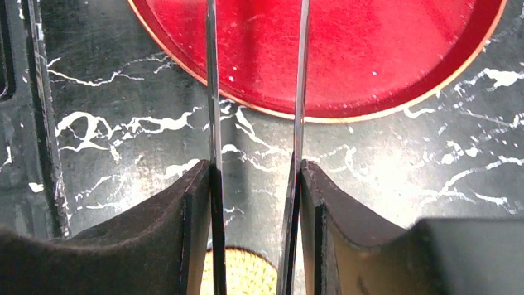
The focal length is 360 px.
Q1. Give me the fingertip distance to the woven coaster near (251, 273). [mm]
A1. 131 mm.

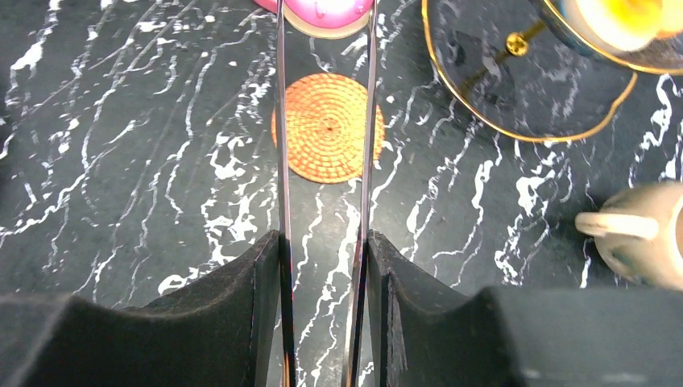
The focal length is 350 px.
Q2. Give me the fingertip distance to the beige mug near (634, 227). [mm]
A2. 292 mm.

